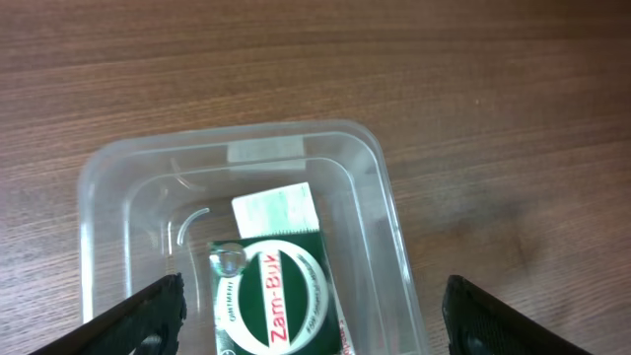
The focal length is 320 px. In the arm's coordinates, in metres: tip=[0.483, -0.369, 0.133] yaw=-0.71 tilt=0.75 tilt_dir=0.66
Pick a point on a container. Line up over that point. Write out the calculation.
Container: at (161, 181)
Spot straight below the gripper: (278, 278)
Gap right in the image ≈ -0.069 m
Gap up in the image ≈ 0.049 m
Image right, in the arm's axes = (cos(yaw), sin(yaw)) = (cos(-0.71), sin(-0.71)) = (0.758, -0.652)
Image up, in the arm's axes = (-sin(yaw), cos(yaw)) = (0.652, 0.758)
Move = gap right · image right + gap up · image up = -0.069 · (0.758, -0.652) + 0.049 · (0.652, 0.758) = (-0.020, 0.082) m
Goal = tip + move = (0.483, -0.369) + (-0.020, 0.082) = (0.463, -0.287) m
Length of the move = √((-0.020)² + 0.082²) = 0.084 m
Lined up already (within 0.02 m)? 0.084 ≥ 0.02, so no
